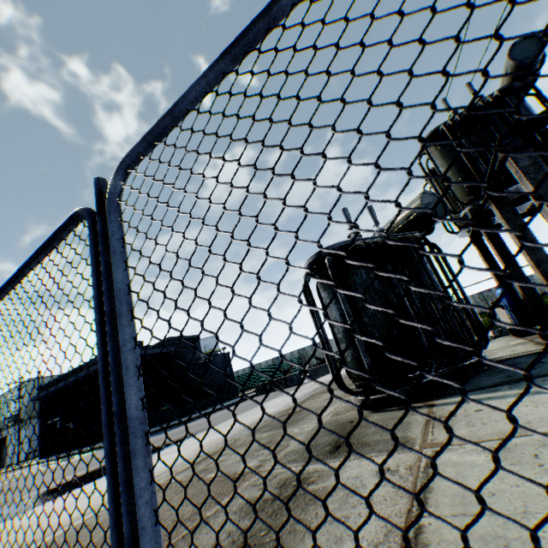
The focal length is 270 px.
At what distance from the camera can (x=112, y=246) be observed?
1266 millimetres

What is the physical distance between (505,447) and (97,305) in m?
2.96

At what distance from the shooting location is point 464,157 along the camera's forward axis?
781cm

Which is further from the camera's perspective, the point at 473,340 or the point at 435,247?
the point at 435,247

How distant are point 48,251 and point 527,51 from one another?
11943 millimetres

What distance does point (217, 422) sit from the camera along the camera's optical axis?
1208 cm

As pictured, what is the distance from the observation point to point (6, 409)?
40.6m

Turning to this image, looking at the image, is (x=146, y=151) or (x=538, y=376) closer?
(x=146, y=151)

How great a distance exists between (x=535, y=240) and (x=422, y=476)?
644cm

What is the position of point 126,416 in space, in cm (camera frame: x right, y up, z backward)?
(-58, -56, -108)

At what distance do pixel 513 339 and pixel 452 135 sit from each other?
238 inches

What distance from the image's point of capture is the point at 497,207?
21.0ft

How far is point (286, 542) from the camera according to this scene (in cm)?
177

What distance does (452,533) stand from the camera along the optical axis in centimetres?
141

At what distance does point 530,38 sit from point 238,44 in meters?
11.4

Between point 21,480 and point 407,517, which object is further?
point 21,480

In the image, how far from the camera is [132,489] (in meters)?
1.00

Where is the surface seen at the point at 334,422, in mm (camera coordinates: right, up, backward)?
(1003, -2467, -4551)

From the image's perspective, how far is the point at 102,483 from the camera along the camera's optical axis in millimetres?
5570

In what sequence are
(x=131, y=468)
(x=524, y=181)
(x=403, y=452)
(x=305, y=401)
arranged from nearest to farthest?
(x=131, y=468)
(x=403, y=452)
(x=524, y=181)
(x=305, y=401)

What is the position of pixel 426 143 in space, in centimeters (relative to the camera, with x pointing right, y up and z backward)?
(36, 31, -64)

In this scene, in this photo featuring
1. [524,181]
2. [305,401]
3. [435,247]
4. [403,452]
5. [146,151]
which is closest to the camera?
[146,151]

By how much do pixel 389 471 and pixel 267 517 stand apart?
3.47 feet
